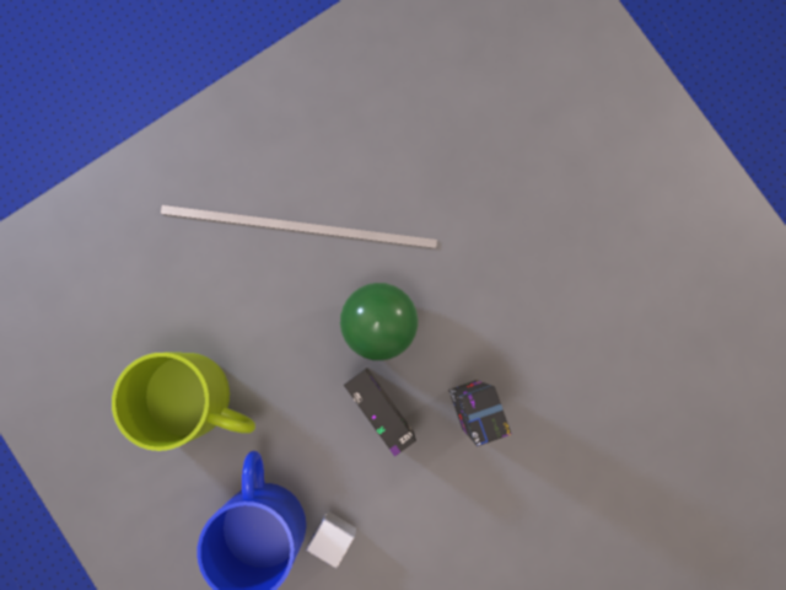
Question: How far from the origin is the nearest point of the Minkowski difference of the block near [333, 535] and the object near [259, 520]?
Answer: 6 millimetres

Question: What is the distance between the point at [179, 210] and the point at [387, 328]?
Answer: 248 millimetres

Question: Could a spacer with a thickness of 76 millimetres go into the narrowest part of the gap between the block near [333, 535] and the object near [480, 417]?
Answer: yes

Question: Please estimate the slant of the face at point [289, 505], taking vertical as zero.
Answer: 0 degrees

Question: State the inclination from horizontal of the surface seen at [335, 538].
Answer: 0 degrees

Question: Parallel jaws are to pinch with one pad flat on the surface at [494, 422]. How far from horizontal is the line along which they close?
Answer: 90 degrees

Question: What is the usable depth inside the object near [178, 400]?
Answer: 69 millimetres

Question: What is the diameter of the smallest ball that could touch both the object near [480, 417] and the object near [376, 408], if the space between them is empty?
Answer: 45 millimetres

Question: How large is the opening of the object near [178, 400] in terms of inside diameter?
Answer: 77 millimetres

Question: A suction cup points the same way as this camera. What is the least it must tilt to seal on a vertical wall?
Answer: 85 degrees

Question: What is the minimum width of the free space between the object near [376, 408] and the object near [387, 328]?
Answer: 9 millimetres

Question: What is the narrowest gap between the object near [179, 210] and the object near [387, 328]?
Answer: 51 millimetres

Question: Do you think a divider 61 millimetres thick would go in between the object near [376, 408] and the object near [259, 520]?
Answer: yes

